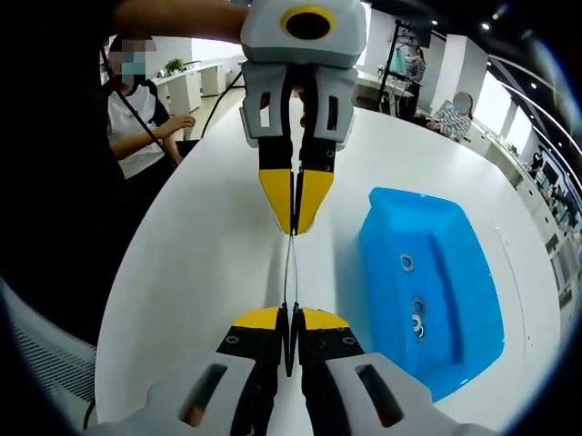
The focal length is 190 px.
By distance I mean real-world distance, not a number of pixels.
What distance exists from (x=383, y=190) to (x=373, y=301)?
0.303 feet

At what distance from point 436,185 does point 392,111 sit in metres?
2.00

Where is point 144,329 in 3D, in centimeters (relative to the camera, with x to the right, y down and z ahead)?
(-12.3, 8.9, 10.5)

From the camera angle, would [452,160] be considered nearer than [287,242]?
No

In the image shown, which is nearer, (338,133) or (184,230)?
(338,133)

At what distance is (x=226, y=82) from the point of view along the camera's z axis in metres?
3.21

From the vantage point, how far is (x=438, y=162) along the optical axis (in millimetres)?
329

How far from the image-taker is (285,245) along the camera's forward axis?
17.1 centimetres

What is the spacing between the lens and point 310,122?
11.6 centimetres

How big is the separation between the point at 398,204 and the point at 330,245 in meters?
0.08

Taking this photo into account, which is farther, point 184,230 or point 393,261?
point 184,230

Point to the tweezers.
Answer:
(289,263)

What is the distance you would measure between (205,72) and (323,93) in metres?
4.11

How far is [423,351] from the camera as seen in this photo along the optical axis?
105 millimetres

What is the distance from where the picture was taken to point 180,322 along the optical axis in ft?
0.38

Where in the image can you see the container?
[455,273]

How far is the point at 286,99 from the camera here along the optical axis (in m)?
0.11

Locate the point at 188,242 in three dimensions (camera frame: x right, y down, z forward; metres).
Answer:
(-0.099, 0.019, 0.165)

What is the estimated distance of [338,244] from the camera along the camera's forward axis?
17.6 cm
